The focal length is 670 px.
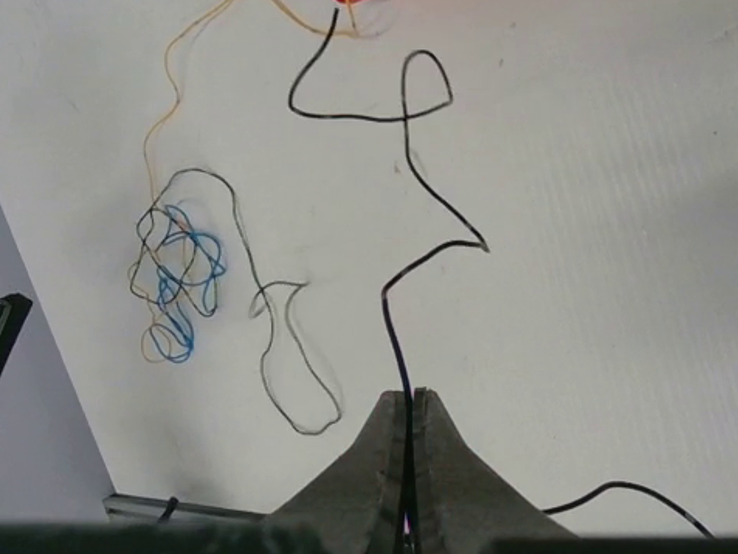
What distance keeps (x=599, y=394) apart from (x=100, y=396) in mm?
601

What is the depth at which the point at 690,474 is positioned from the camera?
0.301 m

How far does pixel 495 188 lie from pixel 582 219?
4.8 centimetres

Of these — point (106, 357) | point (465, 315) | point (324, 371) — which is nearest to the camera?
point (465, 315)

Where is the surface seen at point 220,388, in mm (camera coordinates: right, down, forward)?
(-127, 94, 570)

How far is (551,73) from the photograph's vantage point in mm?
296

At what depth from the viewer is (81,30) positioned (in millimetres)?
554

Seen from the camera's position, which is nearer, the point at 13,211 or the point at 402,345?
the point at 402,345

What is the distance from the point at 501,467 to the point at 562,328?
102 millimetres

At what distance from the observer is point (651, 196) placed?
28.0cm

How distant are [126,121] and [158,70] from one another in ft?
0.231

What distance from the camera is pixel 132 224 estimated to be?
1.932 ft

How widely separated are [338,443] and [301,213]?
168 millimetres

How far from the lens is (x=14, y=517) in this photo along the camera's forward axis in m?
0.820

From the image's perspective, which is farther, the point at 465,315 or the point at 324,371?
the point at 324,371

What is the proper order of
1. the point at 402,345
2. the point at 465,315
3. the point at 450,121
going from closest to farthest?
1. the point at 450,121
2. the point at 465,315
3. the point at 402,345

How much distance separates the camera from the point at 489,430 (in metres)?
0.380

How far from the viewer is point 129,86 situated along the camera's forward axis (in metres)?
0.530

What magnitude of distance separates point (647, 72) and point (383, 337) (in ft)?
0.716

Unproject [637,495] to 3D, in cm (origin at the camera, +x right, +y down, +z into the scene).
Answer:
(13.5, 11.0, 32.3)

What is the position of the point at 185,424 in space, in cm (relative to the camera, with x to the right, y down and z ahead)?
(-17.4, 13.8, 63.2)

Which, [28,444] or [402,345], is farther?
[28,444]

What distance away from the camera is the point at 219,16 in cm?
43.6
